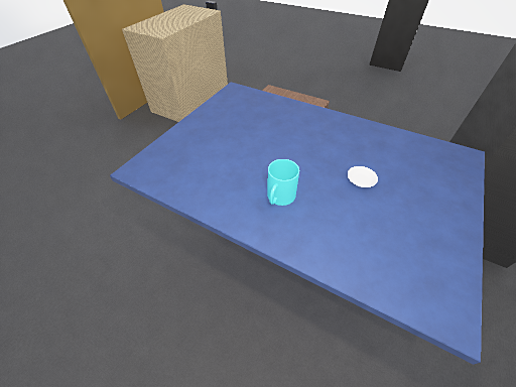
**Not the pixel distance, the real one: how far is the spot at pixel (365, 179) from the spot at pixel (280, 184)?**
31.9 centimeters

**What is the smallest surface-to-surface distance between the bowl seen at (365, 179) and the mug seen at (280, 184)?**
17.9 centimeters

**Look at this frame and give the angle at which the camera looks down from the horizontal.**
49°

